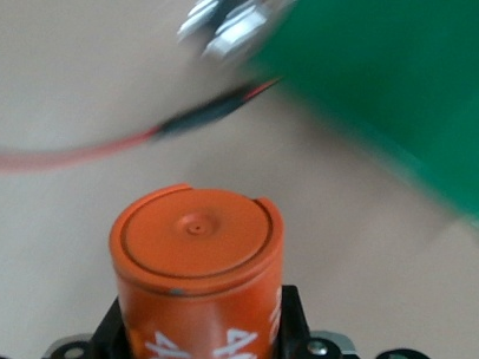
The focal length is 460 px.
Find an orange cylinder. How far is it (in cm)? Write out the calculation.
Pixel: (196, 253)
Edges: (119, 299), (280, 299)
Apparent span = 280 - 119 = 161 px
Real span ≈ 4.1 cm
Depth = focal length · real span / apparent span = 460 · 4.1 / 161 = 11.7 cm
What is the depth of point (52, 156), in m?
0.27
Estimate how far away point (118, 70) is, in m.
0.25
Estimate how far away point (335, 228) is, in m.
0.28
